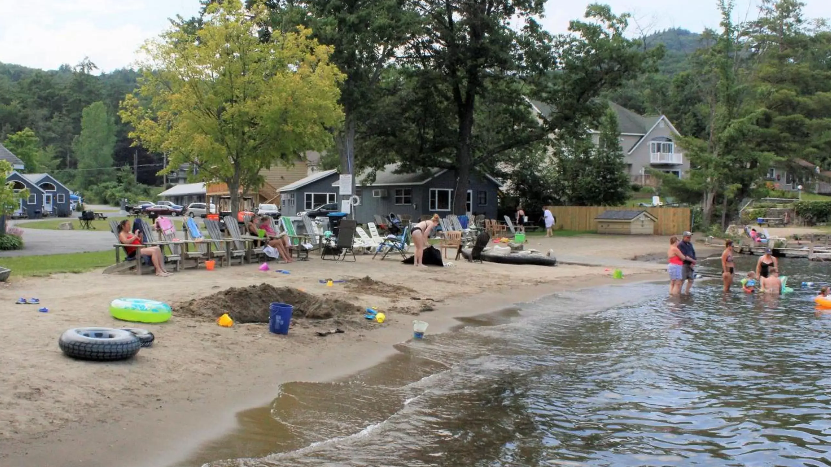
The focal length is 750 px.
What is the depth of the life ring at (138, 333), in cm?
888.3
